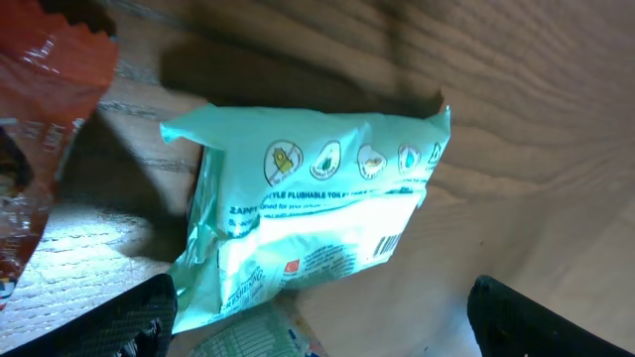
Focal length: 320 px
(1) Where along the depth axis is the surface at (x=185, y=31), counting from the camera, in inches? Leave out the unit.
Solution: 3
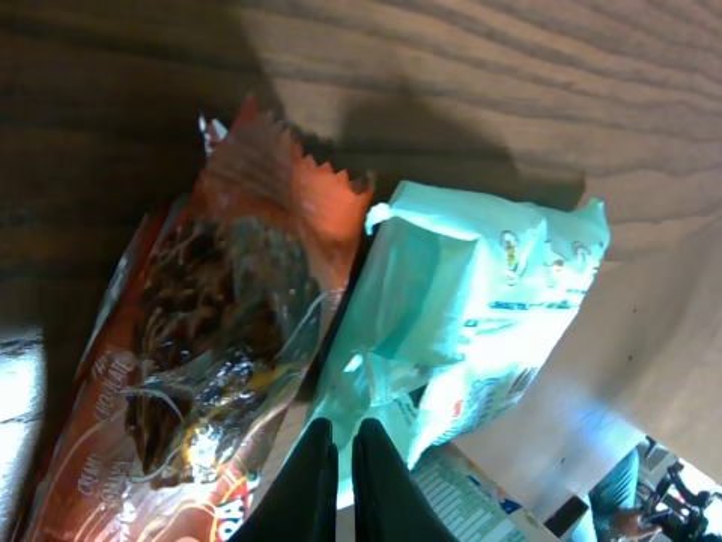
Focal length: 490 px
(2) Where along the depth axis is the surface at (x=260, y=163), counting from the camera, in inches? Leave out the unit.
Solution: 3
